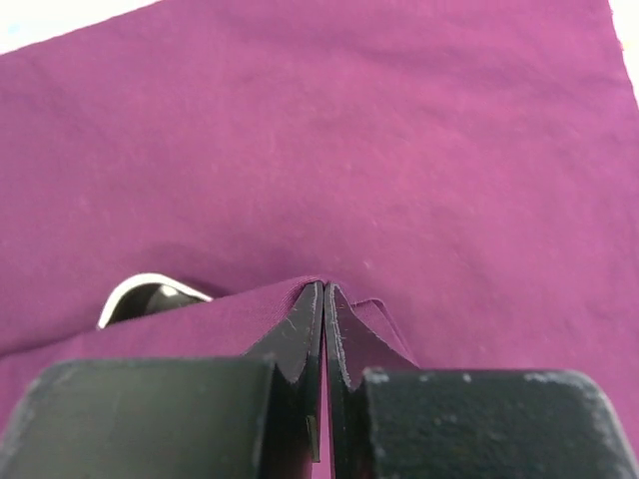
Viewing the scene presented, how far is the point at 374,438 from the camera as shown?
31 mm

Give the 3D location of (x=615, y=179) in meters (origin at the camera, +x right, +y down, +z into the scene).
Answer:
(0.206, -0.048, 0.277)

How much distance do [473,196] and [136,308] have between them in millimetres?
245

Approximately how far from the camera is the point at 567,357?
11.08 inches

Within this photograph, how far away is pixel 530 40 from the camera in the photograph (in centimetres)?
27.2

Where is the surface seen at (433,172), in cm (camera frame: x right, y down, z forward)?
(7.5, -5.2, 27.8)

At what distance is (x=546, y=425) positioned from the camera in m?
0.030

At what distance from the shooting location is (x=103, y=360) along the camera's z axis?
34 mm

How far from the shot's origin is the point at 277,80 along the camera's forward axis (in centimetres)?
27.5

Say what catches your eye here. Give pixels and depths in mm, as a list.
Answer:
- white-edged curve (151, 289): 260 mm
- purple fabric (399, 150): 277 mm

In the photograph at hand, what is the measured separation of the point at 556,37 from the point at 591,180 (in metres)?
0.103

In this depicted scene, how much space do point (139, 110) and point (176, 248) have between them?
0.102 m

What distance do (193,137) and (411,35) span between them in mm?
170

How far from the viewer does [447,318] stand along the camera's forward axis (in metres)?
0.281

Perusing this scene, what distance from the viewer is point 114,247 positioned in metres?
0.282
